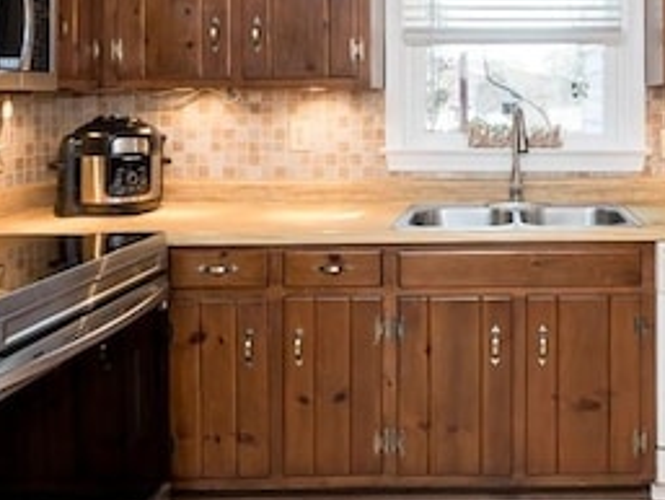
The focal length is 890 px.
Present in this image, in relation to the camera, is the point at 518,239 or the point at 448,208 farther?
the point at 448,208

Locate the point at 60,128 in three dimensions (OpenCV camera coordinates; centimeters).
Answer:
(-103, -49, 372)

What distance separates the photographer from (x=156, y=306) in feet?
9.45

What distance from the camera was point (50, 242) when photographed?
108 inches

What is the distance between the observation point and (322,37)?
10.6 ft

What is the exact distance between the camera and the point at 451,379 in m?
2.93

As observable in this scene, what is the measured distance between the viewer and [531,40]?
3.34 metres

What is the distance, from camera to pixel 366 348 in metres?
2.96

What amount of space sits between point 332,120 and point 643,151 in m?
1.23

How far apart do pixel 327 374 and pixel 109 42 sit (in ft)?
4.69

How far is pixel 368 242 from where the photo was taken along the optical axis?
289cm

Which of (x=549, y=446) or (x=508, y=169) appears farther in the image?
(x=508, y=169)

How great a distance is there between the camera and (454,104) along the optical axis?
11.4ft

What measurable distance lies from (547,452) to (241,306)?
1092mm

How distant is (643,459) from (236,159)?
6.26 ft

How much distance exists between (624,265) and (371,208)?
3.46ft

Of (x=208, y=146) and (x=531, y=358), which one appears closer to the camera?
(x=531, y=358)

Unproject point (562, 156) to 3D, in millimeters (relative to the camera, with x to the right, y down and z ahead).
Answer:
(903, -363, 3401)

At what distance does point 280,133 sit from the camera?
3.60 meters

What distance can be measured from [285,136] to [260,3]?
566 mm

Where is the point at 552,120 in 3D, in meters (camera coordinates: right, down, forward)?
(0.87, -0.51, 3.41)
